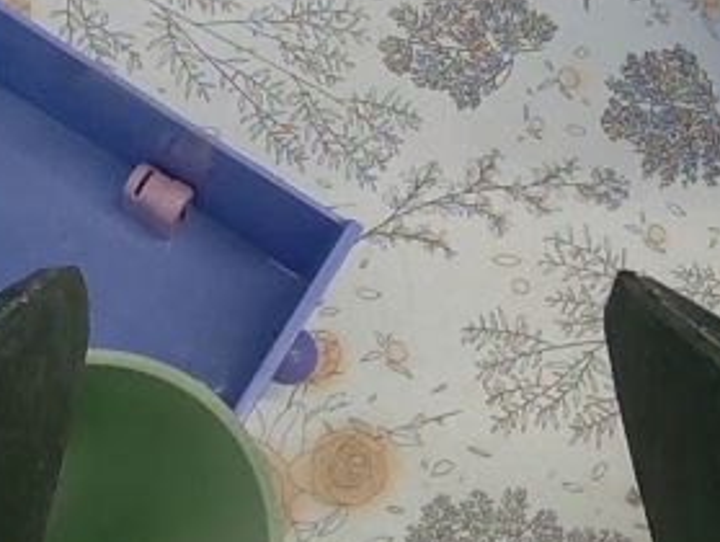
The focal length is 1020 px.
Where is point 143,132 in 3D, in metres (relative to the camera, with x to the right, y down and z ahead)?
(-0.071, -0.046, 0.331)

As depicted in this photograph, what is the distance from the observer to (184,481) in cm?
23.0

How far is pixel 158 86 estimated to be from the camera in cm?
37.9

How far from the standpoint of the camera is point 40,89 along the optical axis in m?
0.346

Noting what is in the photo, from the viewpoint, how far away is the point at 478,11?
41.0 centimetres

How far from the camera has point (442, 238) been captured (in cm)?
38.7

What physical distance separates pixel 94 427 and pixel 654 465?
0.139 metres

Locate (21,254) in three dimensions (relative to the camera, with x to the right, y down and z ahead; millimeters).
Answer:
(-117, -6, 352)

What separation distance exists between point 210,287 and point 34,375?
0.234m

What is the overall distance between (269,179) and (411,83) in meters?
0.112

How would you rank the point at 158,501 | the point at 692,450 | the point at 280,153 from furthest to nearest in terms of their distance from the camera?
the point at 280,153
the point at 158,501
the point at 692,450

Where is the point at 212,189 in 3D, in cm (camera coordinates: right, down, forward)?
(-4.9, -2.8, 34.0)

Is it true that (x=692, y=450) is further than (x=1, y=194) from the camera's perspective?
No

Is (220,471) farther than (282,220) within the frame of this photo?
No

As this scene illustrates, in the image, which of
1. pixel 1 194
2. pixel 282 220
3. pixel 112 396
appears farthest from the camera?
pixel 1 194

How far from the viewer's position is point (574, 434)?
0.381m

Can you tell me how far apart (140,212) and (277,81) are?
78 millimetres

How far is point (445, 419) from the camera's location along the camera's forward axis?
373mm

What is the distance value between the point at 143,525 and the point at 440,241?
178 millimetres

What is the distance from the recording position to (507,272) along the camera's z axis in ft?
1.277

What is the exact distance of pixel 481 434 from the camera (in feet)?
1.227

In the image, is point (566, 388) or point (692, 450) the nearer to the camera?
point (692, 450)

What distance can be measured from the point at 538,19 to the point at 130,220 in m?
0.186
